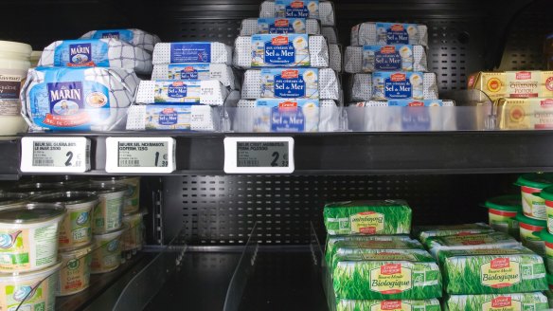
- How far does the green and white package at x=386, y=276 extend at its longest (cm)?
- Around 12.6 centimeters long.
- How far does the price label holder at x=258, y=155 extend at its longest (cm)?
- Around 7.2 centimeters long.
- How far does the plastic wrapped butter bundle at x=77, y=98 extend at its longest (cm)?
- Around 13.6 centimeters long.
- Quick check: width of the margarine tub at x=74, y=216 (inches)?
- It measures about 3.4 inches.
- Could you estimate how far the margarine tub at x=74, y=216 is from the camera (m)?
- It's roughly 0.707 meters from the lens.
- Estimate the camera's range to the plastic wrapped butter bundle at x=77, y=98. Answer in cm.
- 64.2 centimeters from the camera.
